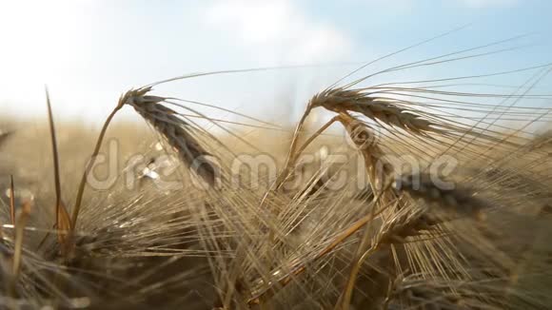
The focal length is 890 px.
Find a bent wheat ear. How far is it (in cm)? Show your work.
Location: (375, 109)
Edges: (316, 94), (444, 128)
Size in pixels = √((444 - 316)² + (128 - 94)²) = 132 px
Actual size ≈ 7.0 cm
Depth = focal length · actual size / size in pixels = 890 · 7.0 / 132 = 47.2 cm
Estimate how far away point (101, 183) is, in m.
0.471
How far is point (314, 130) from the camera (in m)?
0.575
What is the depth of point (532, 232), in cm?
35.5
